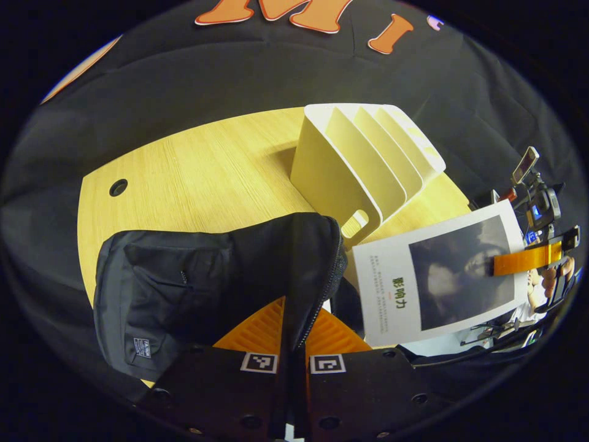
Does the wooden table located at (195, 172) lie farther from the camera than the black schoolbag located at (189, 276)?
Yes.

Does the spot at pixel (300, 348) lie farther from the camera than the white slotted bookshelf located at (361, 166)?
No.

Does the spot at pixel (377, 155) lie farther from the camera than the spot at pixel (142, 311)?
Yes.

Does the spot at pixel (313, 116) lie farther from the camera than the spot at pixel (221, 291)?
Yes.

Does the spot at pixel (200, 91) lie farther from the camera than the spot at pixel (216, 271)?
Yes.

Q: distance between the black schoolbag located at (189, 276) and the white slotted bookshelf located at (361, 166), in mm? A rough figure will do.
I get 363 mm.

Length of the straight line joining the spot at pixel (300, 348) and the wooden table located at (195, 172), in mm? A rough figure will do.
438 mm or so.

